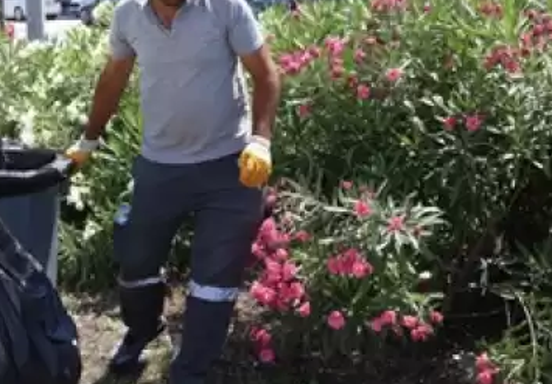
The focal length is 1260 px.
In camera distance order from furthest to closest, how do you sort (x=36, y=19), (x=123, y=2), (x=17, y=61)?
(x=36, y=19)
(x=17, y=61)
(x=123, y=2)

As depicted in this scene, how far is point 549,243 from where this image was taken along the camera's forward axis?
4.41 metres

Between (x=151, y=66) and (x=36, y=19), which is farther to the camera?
(x=36, y=19)

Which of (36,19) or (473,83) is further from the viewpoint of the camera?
(36,19)

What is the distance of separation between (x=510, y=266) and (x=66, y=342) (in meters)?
1.67

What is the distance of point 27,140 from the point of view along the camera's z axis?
6275 millimetres

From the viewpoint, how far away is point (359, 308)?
161 inches

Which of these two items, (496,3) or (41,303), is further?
(496,3)

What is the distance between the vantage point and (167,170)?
427cm

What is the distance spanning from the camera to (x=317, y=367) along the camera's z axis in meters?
4.55

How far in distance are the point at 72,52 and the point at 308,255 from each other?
11.4 feet

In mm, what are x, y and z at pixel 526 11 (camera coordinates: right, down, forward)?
(906, -655, 4651)

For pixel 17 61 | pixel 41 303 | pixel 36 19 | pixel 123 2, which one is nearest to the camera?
pixel 41 303

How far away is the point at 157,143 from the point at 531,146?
124 cm

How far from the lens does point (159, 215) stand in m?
4.32

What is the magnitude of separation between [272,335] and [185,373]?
13.9 inches

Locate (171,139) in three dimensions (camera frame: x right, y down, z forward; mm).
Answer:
(-351, -178, 4232)

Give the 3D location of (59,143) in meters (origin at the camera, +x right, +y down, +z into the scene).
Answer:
(-1.09, -0.24, 6.32)

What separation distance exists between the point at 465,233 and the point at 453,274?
0.17 metres

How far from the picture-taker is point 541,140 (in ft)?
13.9

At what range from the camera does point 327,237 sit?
4.15 m

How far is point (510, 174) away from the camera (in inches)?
168

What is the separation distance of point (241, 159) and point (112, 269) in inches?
77.2
